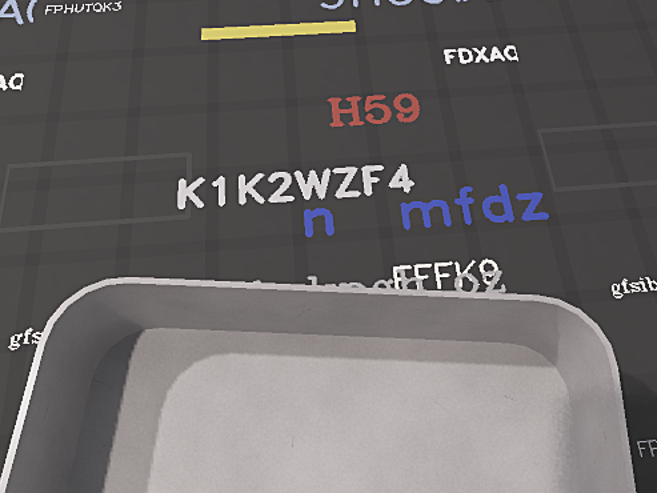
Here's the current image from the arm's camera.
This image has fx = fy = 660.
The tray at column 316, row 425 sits 23.8 cm from the camera.
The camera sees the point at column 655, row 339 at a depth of 25.2 cm.
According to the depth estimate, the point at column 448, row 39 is 32.4 cm from the camera.
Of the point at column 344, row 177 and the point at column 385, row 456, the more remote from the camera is the point at column 344, row 177.
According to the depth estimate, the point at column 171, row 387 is 24.6 cm from the camera.
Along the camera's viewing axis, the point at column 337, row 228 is 27.8 cm out.
